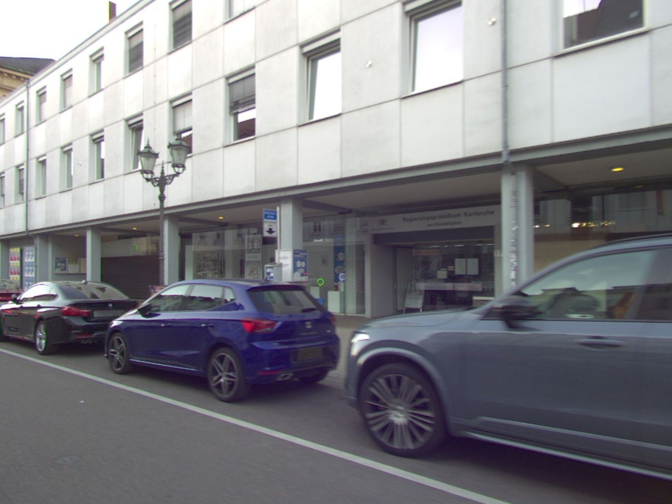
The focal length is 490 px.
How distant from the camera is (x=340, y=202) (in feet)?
47.6

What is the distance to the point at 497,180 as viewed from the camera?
1155 cm

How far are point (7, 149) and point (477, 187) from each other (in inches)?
1103

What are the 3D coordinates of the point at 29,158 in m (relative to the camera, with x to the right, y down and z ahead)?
(-16.58, -4.94, 25.71)

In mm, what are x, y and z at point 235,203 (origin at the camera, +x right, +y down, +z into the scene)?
(-3110, -1450, 14958)

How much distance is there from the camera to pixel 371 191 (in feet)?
42.2

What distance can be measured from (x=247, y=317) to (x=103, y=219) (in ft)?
56.7

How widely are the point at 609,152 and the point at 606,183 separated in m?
2.80

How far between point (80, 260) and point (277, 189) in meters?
18.4

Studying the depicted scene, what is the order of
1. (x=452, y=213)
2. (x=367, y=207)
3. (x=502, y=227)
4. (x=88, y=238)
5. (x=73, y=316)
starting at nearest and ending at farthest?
(x=73, y=316) < (x=502, y=227) < (x=452, y=213) < (x=367, y=207) < (x=88, y=238)

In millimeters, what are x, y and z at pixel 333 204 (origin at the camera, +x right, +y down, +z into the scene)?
(-108, -1402, 14805)

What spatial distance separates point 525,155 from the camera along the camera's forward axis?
9596 millimetres

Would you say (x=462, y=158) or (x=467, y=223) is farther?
(x=467, y=223)

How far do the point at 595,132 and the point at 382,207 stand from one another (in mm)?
7318

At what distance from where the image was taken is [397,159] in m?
11.2

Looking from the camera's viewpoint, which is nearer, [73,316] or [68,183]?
[73,316]

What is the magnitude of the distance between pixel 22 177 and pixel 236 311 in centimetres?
2756

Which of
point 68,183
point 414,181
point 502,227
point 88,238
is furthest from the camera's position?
point 88,238

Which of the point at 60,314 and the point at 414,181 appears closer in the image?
the point at 60,314

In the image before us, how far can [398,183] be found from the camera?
1194 centimetres

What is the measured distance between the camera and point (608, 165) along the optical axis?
1003cm

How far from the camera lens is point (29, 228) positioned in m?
25.5

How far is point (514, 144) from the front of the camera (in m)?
9.60
